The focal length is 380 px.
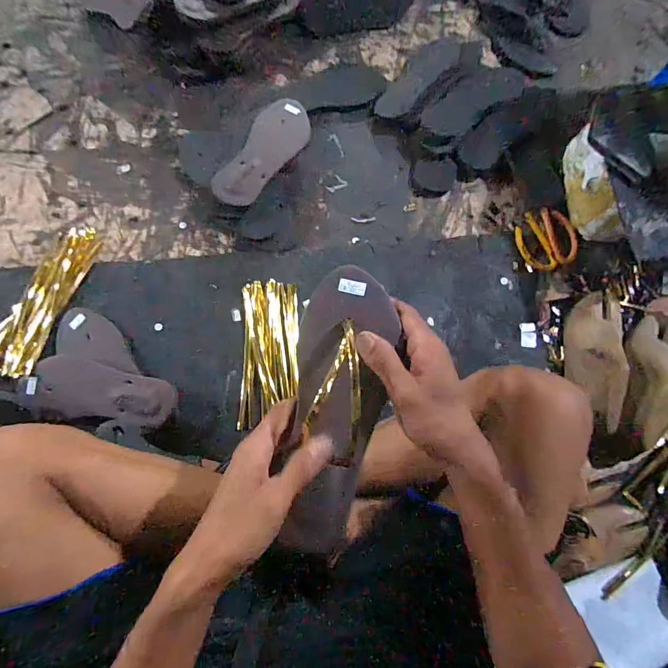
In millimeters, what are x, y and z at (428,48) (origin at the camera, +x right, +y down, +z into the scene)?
(181, -540, 740)

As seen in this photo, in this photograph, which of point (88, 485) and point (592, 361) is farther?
point (592, 361)

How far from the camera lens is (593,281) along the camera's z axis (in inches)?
22.16

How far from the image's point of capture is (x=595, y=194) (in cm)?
57.2

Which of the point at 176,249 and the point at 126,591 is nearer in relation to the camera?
the point at 126,591

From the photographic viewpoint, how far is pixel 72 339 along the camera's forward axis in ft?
1.91

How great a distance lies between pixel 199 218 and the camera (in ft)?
2.16

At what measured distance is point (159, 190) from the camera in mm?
672

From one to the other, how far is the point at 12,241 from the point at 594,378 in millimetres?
935

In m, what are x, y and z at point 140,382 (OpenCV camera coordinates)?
(-0.281, 0.072, 0.558)

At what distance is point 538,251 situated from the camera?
0.62 metres

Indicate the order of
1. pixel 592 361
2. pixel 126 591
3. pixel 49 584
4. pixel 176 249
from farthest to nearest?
1. pixel 176 249
2. pixel 592 361
3. pixel 126 591
4. pixel 49 584

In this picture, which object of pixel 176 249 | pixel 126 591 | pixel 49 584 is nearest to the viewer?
pixel 49 584

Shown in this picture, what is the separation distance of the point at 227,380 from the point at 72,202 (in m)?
0.42

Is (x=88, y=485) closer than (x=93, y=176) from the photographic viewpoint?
Yes

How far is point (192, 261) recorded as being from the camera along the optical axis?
63.4 cm

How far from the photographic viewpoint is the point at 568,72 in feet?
2.31

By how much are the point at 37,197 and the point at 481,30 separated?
0.87 m

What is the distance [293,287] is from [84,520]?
403mm

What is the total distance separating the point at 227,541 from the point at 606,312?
1.861 feet

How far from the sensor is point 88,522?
0.37 metres

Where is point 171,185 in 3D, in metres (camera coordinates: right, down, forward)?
(-0.277, -0.255, 0.671)

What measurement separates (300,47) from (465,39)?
0.32m
